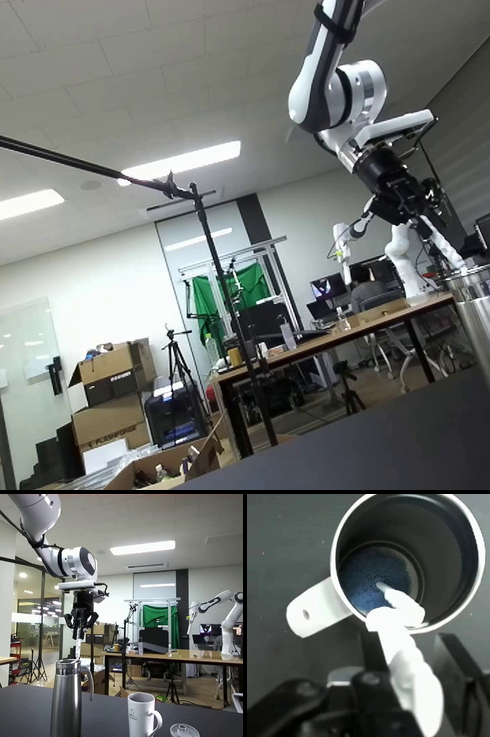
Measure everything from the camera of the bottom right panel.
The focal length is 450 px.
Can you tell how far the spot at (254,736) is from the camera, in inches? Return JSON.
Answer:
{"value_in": 3.9}
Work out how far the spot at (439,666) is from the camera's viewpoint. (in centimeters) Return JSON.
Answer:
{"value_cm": 16.7}
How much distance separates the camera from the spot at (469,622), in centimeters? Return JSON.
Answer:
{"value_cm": 48.7}
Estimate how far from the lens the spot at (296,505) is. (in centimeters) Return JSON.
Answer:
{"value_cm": 47.7}
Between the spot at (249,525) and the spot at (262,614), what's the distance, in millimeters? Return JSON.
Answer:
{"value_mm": 98}
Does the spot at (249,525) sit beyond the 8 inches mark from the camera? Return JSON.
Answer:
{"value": true}
